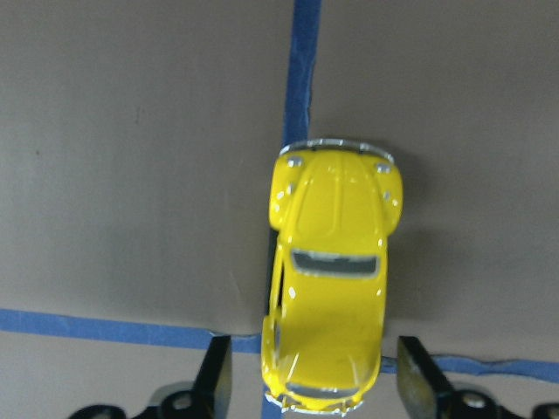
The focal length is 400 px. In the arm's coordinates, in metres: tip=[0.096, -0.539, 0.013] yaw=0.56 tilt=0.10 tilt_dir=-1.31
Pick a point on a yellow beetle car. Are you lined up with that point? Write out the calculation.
Yellow beetle car: pixel (336, 188)
Spot straight below the gripper: (313, 355)
Error right in the picture ≈ 0.008 m
Error up in the picture ≈ 0.068 m
Picture right, in the arm's axes = (cos(yaw), sin(yaw)) = (cos(0.56), sin(0.56)) = (0.847, 0.531)
Picture up, in the arm's axes = (-sin(yaw), cos(yaw)) = (-0.531, 0.847)
Move = error right * picture right + error up * picture up = 0.008 * (0.847, 0.531) + 0.068 * (-0.531, 0.847) = (-0.029, 0.062) m
New position = tip + move = (0.096, -0.539) + (-0.029, 0.062) = (0.067, -0.477) m
Length of the move = sqrt((-0.029)^2 + 0.062^2) = 0.068 m
Lined up (within 0.02 m)? 0.068 >= 0.02, so no
